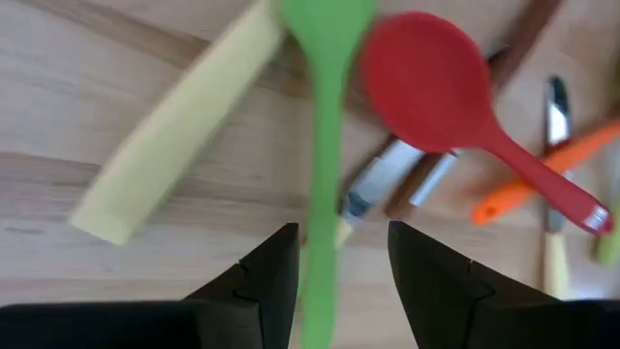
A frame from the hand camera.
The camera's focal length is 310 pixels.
In this picture, how far from the camera is the cream handle seen at (175, 127)?
about 0.096 metres

Distance from pixel (104, 116) to the green utensil seen at (325, 145)?
about 0.068 metres

How much distance separates the camera from the green utensil seen at (325, 145)?
about 0.110 metres

please estimate depth for the red spoon seen at (426, 81)
about 0.111 metres

Could you estimate how far pixel (332, 37) is from the camera?
about 0.097 metres

camera-to-pixel (594, 57) minus camera-to-pixel (51, 85)?
about 0.077 metres

please estimate depth for pixel (104, 116)
about 0.088 metres

